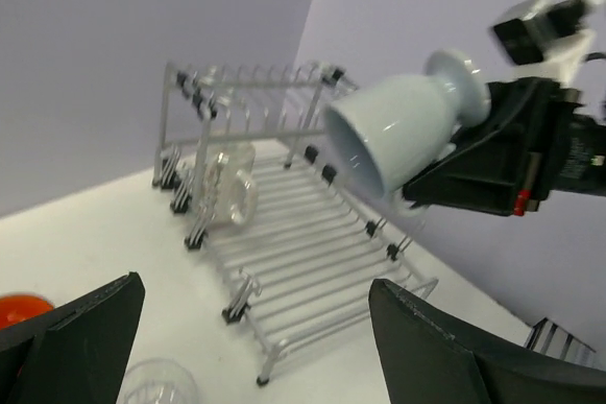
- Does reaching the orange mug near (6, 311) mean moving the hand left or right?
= left
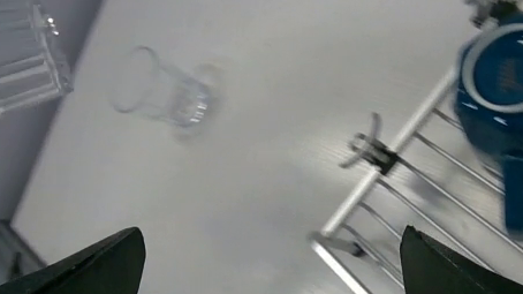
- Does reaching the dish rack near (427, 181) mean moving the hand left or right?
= right
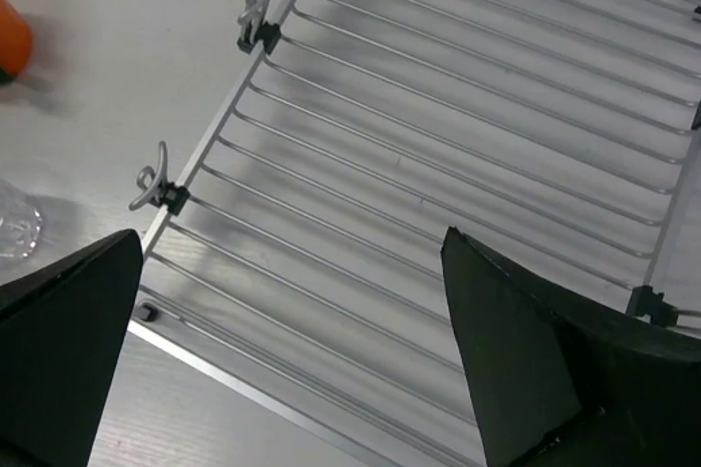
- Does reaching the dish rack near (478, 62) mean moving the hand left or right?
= right
